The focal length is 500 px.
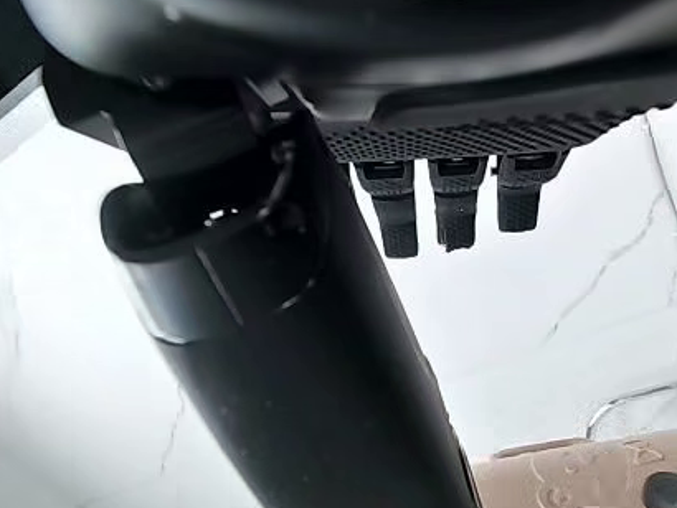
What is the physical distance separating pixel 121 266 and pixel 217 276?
0.011 metres

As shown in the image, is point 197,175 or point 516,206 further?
point 516,206

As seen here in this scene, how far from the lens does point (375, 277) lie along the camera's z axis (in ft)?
0.225

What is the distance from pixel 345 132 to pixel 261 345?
0.100 feet

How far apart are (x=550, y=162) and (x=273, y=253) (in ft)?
0.363

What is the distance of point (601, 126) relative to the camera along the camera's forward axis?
0.067 metres

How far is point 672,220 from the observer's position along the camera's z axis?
30.14 inches

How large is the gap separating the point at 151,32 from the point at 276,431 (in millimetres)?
49

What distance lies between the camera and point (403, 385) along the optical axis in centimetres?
7.1

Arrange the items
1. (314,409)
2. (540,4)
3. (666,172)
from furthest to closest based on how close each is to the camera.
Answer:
(666,172), (314,409), (540,4)

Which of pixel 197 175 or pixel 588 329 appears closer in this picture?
pixel 197 175

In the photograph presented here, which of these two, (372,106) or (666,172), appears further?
(666,172)

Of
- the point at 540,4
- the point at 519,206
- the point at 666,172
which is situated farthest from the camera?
the point at 666,172

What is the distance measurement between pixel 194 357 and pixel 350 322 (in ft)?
0.066

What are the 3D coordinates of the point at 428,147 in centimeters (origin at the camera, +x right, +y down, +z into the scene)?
(1.6, -1.9, 8.9)

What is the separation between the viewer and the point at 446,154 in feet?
0.306

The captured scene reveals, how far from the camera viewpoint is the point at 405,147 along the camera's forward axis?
0.279ft

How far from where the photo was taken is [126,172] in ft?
3.046

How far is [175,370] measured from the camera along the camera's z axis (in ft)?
0.223

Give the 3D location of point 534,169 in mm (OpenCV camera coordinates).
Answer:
(58, -25, 144)

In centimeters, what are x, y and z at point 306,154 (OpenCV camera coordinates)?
(-0.4, -1.2, 6.1)

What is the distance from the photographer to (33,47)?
3.870 feet
